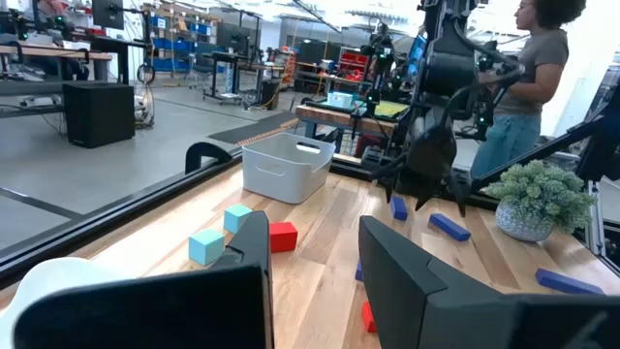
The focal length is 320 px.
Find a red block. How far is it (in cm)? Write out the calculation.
Position in the image: (283, 232)
Edge pixels: (282, 223), (284, 251)
Size in the image = √((284 − 282)² + (251 − 223)²) = 28 px
True size ≈ 3.8 cm
Distance = focal length × true size / size in the image = 320 × 3.8 / 28 = 43.4 cm
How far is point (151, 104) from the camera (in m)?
4.07
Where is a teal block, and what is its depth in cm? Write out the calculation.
Position in the image: (237, 212)
Edge pixels: (225, 229), (242, 205)
Size in the image = √((242 − 225)² + (229 − 205)²) = 29 px
True size ≈ 4.1 cm
Distance = focal length × true size / size in the image = 320 × 4.1 / 29 = 45.2 cm
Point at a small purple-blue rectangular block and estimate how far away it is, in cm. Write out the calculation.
Position in the image: (455, 231)
Edge pixels: (431, 214), (467, 239)
Size in the image = √((467 − 431)² + (239 − 214)²) = 44 px
True size ≈ 7.6 cm
Distance = focal length × true size / size in the image = 320 × 7.6 / 44 = 55.3 cm
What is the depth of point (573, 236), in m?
0.64
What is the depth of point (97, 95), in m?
2.82
